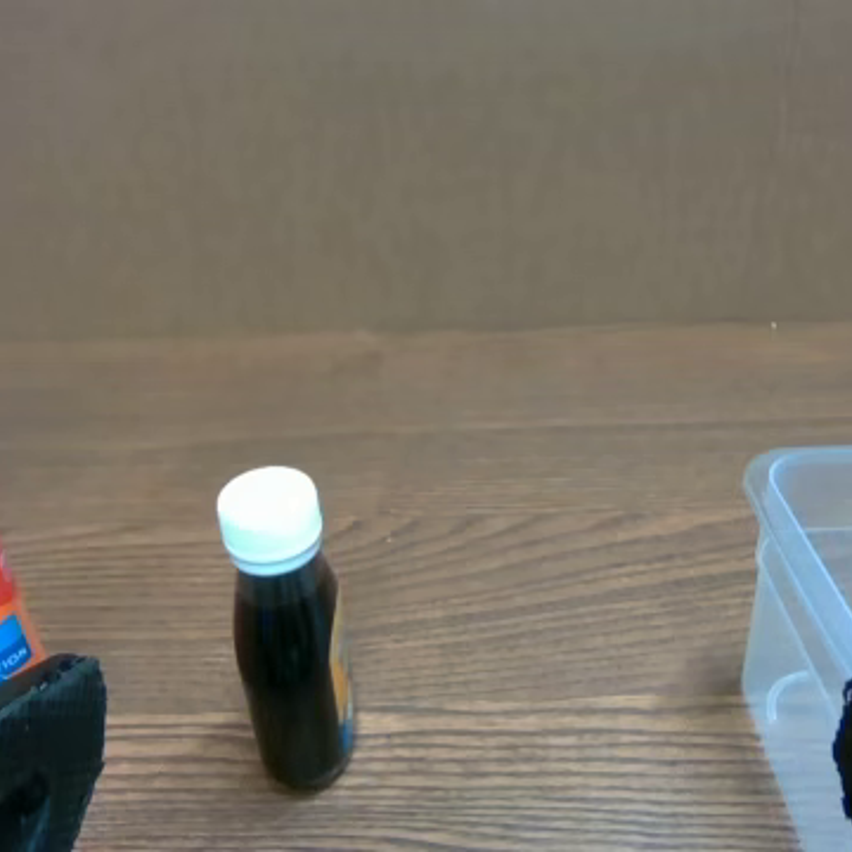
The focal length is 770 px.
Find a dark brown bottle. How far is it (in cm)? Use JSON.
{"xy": [289, 625], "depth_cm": 22.9}
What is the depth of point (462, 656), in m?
0.321
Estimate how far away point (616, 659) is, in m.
0.318
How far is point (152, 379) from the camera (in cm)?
55.5
